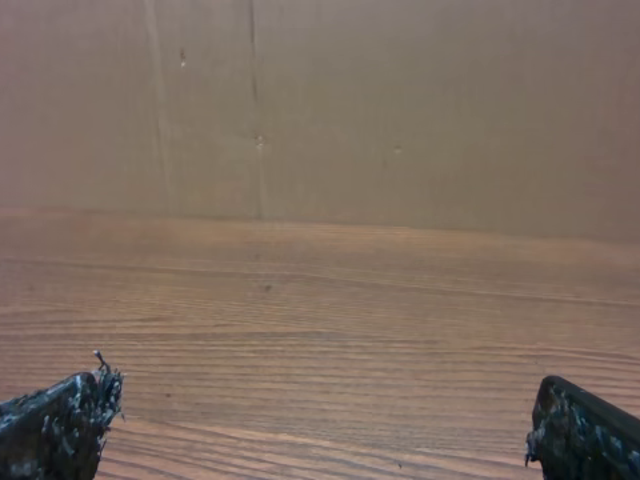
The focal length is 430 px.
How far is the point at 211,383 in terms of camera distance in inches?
13.84

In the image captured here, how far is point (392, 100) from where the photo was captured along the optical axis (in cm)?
56.3

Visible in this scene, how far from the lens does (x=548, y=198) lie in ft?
1.920

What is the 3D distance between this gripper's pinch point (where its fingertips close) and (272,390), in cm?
26.7

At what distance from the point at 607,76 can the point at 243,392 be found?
54.7 centimetres

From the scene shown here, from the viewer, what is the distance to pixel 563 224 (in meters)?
0.597

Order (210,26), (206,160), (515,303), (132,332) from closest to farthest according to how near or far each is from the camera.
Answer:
1. (132,332)
2. (515,303)
3. (210,26)
4. (206,160)

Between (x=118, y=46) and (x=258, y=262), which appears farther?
(x=118, y=46)

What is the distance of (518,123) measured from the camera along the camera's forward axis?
0.552m

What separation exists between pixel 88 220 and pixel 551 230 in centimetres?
67.8

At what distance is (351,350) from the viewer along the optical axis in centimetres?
38.8

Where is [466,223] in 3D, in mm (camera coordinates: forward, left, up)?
(616, -209, 24)

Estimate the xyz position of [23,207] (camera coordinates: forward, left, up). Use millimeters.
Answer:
(701, 481, 53)

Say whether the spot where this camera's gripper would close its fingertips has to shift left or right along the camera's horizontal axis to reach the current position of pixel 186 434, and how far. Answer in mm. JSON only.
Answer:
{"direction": "left", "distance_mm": 96}

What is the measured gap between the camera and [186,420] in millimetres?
318

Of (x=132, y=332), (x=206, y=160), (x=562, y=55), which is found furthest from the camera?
(x=206, y=160)

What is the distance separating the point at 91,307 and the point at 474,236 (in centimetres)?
48.1

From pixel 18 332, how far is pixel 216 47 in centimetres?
40.5

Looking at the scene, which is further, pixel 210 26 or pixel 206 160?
pixel 206 160

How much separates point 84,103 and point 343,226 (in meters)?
0.414

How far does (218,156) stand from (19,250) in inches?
11.32

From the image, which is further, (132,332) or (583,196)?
(583,196)

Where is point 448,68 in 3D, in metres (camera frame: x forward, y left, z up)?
(0.538, -0.162, 0.215)

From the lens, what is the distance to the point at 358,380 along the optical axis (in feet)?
1.159

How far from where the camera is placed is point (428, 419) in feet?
1.042

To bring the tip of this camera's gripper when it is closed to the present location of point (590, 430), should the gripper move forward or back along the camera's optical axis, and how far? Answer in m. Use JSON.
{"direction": "back", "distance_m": 0.019}

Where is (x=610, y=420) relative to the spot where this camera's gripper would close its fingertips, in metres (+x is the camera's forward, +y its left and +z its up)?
(-0.023, -0.048, 0.004)
